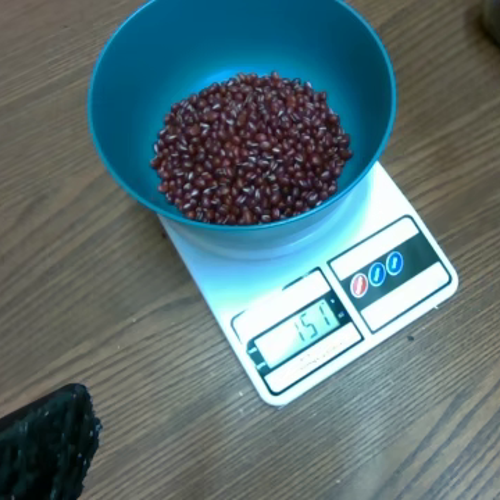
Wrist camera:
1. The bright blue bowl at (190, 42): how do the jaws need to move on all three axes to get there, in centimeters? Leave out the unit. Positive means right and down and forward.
(-8.2, -6.6, +25.2)
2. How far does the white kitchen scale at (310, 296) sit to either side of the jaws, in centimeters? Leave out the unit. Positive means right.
-0.4
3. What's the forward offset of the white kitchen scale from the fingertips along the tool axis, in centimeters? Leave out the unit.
18.0
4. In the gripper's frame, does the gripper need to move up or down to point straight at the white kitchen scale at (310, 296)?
down
